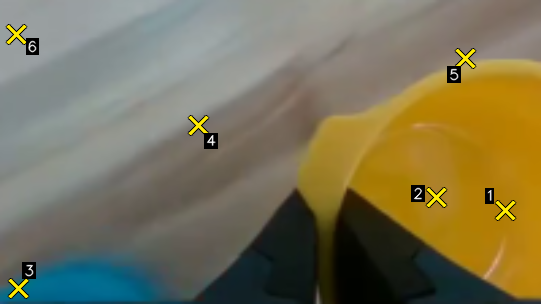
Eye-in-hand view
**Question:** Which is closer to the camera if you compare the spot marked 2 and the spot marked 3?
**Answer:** The spot marked 2

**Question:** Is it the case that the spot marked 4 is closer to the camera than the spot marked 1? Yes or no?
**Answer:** No

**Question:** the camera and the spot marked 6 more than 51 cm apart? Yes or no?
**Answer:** No

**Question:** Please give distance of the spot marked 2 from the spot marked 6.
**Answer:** Approximately 19 cm

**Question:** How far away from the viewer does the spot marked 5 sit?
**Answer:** Approximately 23 cm

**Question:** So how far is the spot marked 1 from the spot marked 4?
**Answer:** Approximately 13 cm

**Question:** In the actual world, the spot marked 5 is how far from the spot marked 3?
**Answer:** Approximately 23 cm

